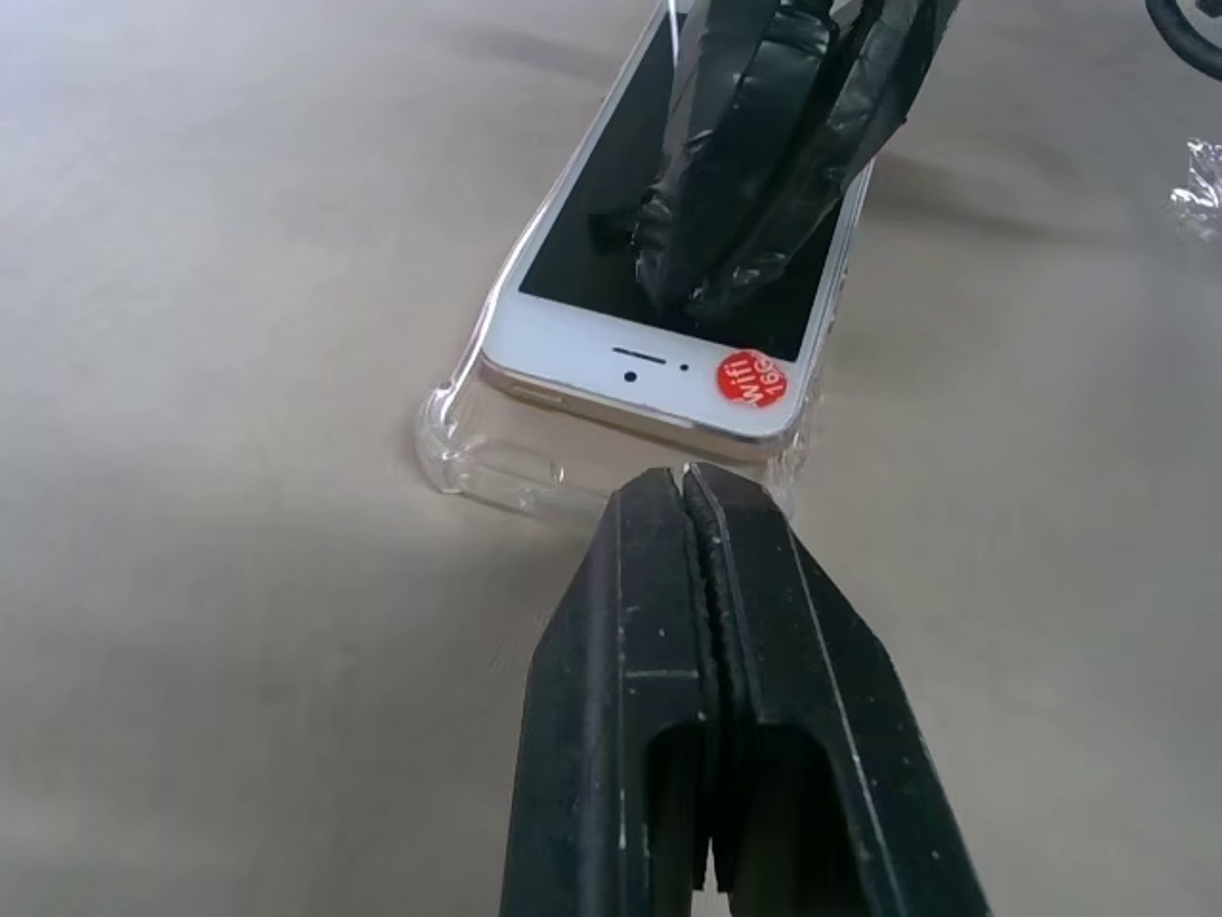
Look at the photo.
How wide does the hand have to open to take the small red sticker near (749, 377)?
Answer:
approximately 1.0 cm
Camera distance of the small red sticker near (749, 377)?
Answer:
approximately 11.4 cm
